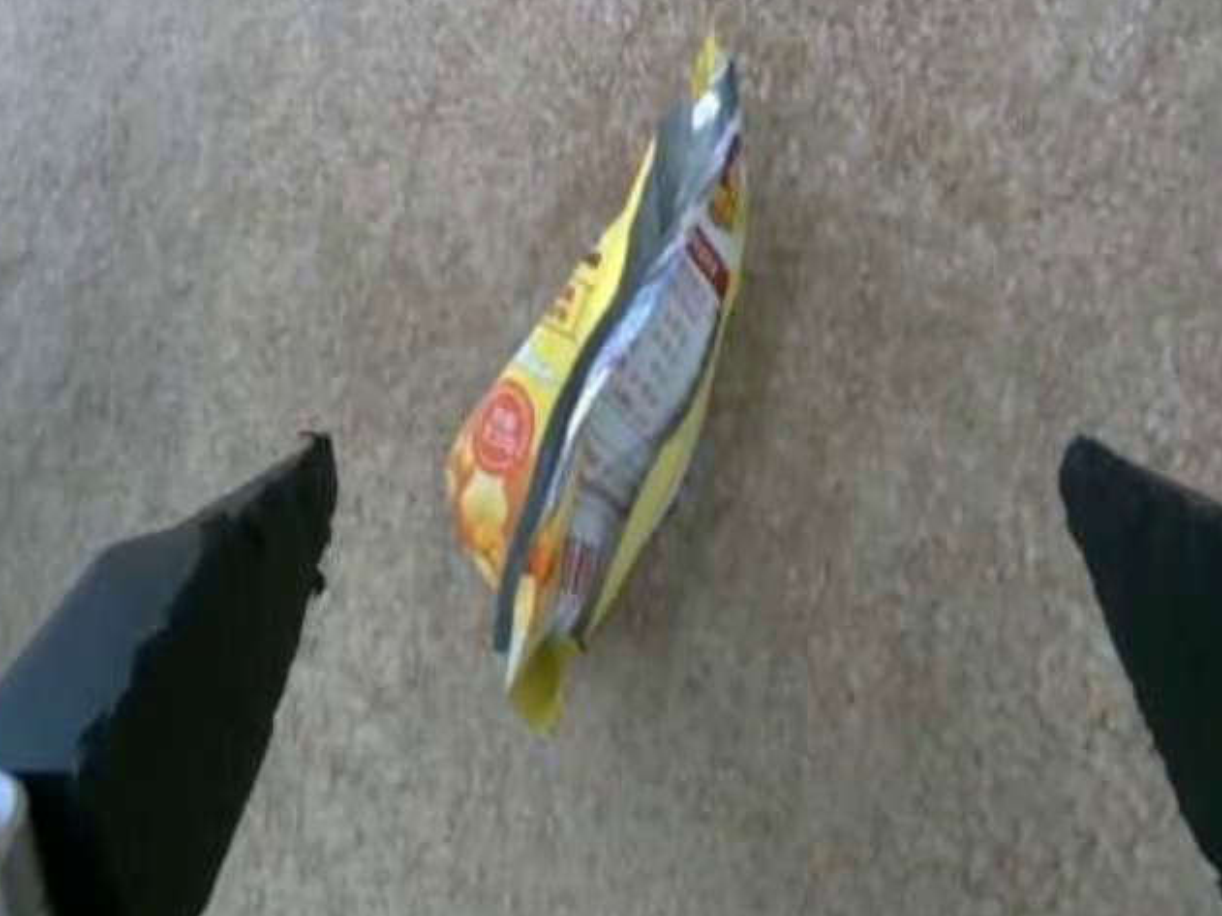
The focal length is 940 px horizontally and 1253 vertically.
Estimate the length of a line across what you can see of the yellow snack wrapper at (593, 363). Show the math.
Real size ≈ 4.3 cm
Opposite edges: (533, 330), (703, 423)
Apparent size = sqrt((703 - 533)^2 + (423 - 330)^2) = 194 px
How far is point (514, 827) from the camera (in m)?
0.221
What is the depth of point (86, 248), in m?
0.314
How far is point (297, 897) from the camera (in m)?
0.241
